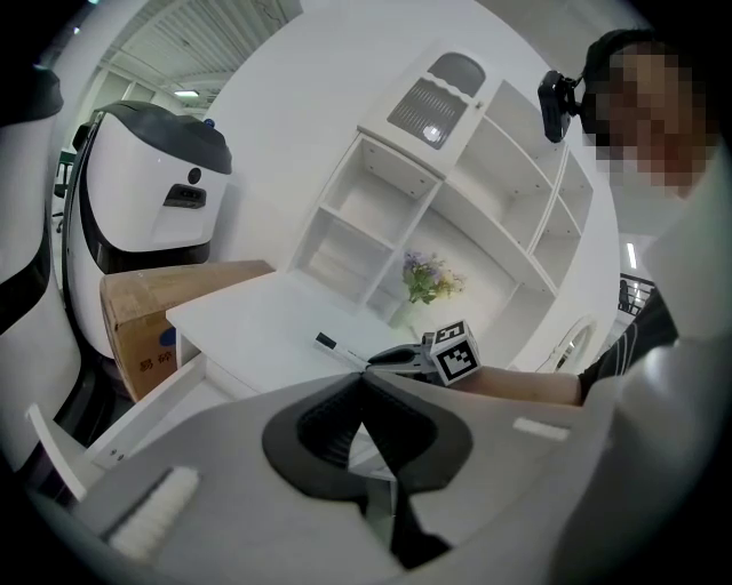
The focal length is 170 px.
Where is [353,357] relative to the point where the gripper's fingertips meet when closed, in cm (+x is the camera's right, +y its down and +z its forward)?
(-2.5, 8.8, 24.1)

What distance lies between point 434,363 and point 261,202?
0.916 m

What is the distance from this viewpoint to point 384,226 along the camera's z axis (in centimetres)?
70.3

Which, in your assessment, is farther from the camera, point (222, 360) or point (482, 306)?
point (482, 306)

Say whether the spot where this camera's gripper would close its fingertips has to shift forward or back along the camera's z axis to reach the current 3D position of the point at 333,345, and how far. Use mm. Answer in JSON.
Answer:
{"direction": "forward", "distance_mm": 205}

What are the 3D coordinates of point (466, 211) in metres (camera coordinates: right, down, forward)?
(0.358, -0.272, 0.514)

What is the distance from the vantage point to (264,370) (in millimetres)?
215

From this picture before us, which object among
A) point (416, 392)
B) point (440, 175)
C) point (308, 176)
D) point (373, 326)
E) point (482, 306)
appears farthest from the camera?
point (482, 306)

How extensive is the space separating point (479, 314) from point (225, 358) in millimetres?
998

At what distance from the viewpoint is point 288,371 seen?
23.9cm

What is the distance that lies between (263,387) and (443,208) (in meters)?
0.759

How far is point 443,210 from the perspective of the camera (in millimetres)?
627

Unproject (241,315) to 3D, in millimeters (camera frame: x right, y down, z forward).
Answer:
(-219, 47, 276)

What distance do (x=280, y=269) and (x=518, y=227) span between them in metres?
0.916

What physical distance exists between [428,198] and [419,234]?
26.5cm

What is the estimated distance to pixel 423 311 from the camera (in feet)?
2.605

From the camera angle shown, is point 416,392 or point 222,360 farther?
point 222,360

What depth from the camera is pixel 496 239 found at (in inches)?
20.88

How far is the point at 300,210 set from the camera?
0.706 metres

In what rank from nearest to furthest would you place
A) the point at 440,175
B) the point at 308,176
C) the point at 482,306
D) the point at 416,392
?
the point at 416,392 < the point at 440,175 < the point at 308,176 < the point at 482,306

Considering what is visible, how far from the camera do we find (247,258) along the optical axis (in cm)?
76.8

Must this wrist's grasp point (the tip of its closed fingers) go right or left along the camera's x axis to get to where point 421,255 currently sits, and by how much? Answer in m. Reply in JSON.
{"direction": "right", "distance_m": 0.185}

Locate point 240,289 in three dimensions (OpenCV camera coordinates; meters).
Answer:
(-0.267, -0.002, 0.335)

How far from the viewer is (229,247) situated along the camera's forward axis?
75.6cm

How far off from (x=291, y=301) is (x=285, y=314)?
0.221ft

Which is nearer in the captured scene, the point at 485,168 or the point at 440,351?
the point at 440,351

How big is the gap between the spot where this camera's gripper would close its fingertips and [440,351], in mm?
170
